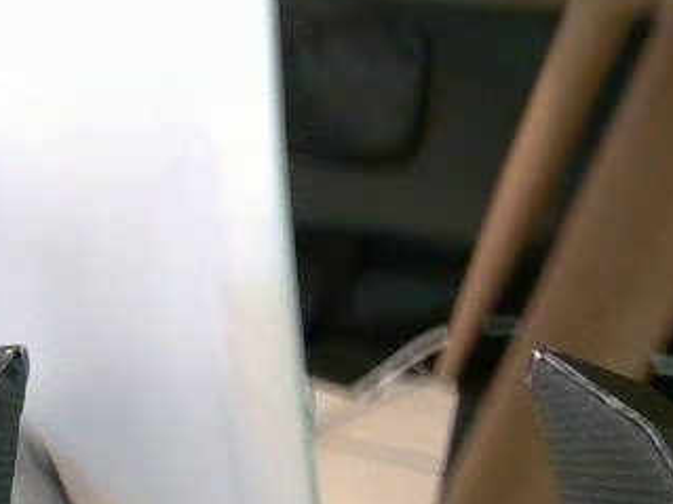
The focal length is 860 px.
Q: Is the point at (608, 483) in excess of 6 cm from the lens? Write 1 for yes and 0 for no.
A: 1
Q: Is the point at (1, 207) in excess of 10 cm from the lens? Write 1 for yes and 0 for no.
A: 1
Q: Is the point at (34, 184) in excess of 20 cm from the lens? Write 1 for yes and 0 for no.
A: 1
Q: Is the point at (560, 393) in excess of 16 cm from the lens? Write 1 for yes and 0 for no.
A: 0
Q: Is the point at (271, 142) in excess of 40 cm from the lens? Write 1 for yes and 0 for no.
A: 0
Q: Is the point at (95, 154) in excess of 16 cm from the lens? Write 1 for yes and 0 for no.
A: 1
